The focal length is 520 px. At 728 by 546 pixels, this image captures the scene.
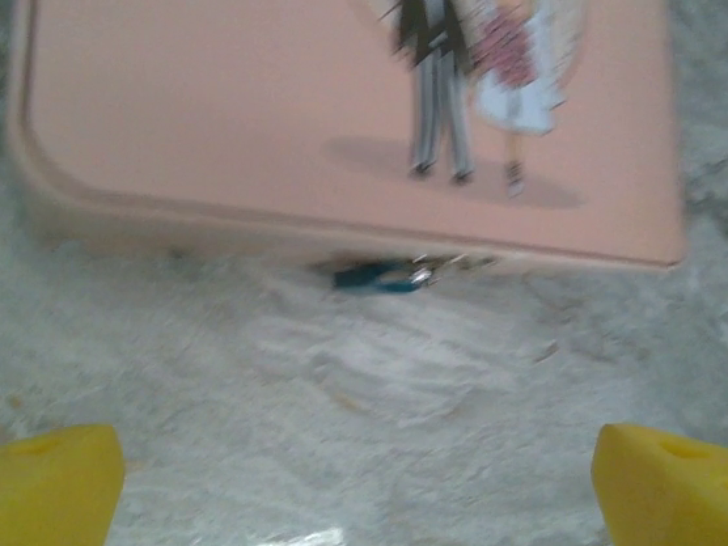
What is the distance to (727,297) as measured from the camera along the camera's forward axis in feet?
1.434

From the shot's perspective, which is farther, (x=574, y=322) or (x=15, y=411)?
(x=574, y=322)

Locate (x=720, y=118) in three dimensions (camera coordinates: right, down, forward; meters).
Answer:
(0.321, -0.139, 0.463)

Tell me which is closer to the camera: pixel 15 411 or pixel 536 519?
pixel 15 411

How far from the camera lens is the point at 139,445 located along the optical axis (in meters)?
0.173

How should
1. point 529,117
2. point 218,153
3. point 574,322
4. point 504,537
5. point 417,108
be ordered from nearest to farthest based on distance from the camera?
point 218,153
point 417,108
point 529,117
point 504,537
point 574,322

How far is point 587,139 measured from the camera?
0.187 meters

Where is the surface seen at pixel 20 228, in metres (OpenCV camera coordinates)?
(-0.109, -0.014, 0.158)

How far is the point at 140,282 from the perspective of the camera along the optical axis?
0.581 feet

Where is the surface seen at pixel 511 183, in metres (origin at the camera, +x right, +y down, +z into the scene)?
(0.046, -0.028, 0.162)

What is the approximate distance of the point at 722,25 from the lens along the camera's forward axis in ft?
1.587

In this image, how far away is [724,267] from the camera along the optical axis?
44.0 cm

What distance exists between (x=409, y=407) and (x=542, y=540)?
0.396 ft

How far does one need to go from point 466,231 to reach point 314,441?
11.3cm

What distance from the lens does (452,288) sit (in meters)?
0.260

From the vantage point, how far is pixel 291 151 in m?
0.120

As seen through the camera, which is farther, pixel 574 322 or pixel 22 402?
pixel 574 322

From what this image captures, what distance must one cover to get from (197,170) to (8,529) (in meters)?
0.070

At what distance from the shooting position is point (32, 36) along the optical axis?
0.092 meters

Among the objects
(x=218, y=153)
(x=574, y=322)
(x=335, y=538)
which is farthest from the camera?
(x=574, y=322)

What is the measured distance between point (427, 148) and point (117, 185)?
82mm

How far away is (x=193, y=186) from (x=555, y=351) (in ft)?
0.831

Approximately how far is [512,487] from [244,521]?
148 millimetres
